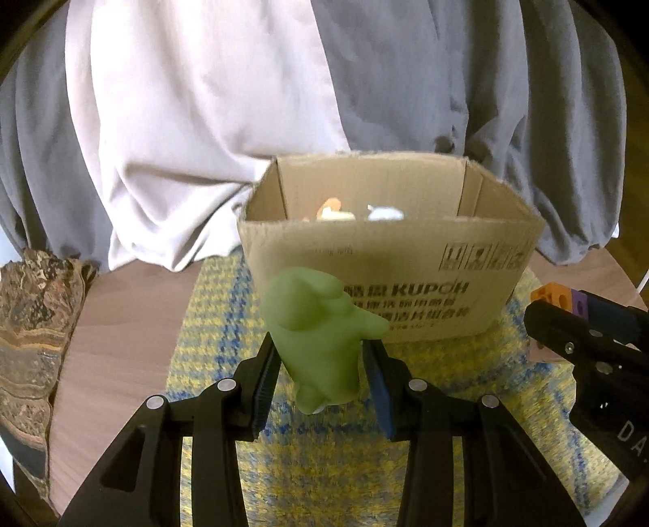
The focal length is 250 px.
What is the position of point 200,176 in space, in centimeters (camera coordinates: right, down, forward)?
(-18.5, -15.4, 33.3)

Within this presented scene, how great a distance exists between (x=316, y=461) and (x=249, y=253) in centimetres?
17.8

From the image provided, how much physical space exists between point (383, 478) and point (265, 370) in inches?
6.45

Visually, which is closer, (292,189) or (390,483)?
(390,483)

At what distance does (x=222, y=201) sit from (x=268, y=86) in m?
0.201

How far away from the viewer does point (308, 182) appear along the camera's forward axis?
0.887 ft

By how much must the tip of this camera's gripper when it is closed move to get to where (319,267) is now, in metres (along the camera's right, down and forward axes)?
(-0.001, -0.040, 0.038)

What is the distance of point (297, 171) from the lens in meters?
0.262

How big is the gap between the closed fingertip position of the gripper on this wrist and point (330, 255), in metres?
0.057

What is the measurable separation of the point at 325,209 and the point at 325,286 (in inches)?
7.76

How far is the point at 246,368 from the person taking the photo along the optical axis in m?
0.087

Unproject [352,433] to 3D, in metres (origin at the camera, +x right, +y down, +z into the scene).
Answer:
(0.028, 0.138, 0.184)

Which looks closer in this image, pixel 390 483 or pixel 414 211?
pixel 390 483

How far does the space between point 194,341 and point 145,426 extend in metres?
0.242

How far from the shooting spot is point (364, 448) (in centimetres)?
17.3

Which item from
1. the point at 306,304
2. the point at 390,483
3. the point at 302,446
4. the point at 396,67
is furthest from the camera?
the point at 396,67

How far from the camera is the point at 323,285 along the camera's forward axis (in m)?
0.088

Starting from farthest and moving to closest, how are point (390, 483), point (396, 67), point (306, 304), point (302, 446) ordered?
point (396, 67) > point (302, 446) > point (390, 483) > point (306, 304)

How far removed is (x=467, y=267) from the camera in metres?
0.161

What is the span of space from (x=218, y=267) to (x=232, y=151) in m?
0.199

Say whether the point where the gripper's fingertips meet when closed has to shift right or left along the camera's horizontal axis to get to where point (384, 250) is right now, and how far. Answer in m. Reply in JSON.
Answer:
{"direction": "right", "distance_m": 0.041}

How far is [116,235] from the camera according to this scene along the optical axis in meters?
0.399

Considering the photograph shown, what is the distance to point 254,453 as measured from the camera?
17.5cm

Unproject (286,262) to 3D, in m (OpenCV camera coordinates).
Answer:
(-0.022, -0.009, 0.166)

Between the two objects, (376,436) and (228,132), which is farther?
(228,132)

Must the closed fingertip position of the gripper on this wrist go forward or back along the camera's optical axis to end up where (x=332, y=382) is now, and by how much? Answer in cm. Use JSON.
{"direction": "back", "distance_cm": 4.6}

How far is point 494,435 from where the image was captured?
0.048 m
